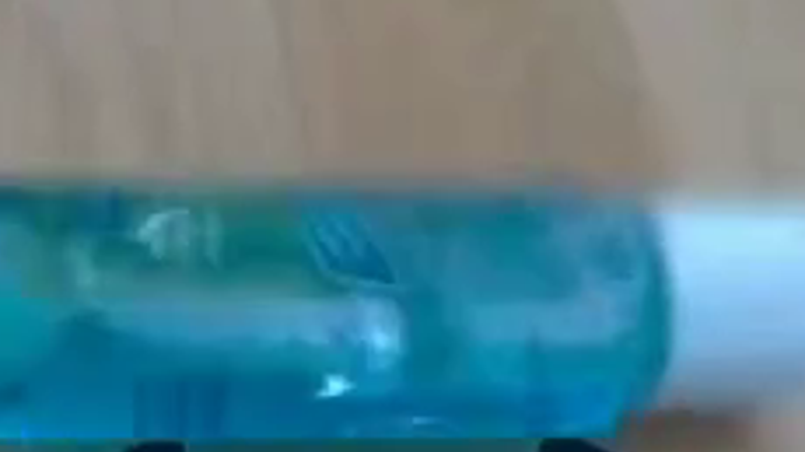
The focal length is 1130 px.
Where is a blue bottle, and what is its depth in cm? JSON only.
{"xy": [299, 313], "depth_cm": 10.4}
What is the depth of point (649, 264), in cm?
11.1
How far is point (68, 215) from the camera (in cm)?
10.8
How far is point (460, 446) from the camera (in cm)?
12.3
